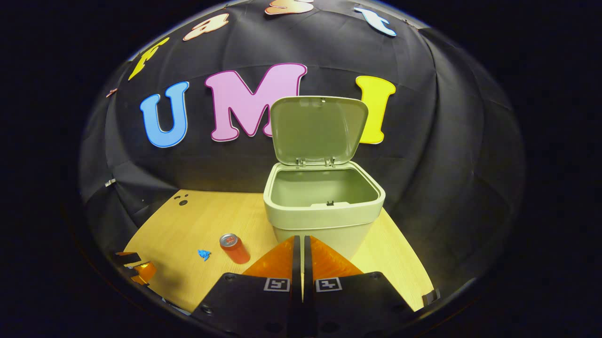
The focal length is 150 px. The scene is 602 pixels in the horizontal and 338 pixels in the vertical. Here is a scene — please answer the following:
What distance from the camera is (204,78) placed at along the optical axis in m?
0.337

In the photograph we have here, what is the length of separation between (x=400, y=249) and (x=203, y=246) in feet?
2.249

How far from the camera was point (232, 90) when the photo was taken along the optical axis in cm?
39.0

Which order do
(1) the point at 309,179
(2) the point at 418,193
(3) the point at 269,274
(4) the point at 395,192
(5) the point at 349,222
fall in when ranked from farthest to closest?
(4) the point at 395,192 > (2) the point at 418,193 > (1) the point at 309,179 > (5) the point at 349,222 > (3) the point at 269,274

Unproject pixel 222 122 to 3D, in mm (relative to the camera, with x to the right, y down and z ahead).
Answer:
(-282, -207, 458)

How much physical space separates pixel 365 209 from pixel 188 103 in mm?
656

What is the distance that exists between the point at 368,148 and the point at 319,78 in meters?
0.354

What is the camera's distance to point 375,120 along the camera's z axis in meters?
0.477

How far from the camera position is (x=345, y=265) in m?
0.086

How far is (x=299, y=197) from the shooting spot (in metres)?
0.428

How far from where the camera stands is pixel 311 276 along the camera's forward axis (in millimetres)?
75

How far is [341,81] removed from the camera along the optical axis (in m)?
0.396

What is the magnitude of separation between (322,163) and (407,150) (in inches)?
18.66

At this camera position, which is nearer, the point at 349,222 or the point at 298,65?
the point at 349,222

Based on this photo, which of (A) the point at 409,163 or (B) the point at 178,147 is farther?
(A) the point at 409,163

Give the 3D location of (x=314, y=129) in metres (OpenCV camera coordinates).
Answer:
(0.030, -0.111, 0.318)

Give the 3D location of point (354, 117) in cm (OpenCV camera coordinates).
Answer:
(11.6, -13.7, 29.0)

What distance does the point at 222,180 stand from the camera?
2.121ft

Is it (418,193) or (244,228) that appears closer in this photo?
(244,228)

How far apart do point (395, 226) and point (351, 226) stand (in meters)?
0.401

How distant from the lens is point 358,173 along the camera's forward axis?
1.079 ft

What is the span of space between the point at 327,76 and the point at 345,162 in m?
0.330

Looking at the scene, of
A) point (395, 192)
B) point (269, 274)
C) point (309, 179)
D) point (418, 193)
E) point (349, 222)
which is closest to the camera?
point (269, 274)
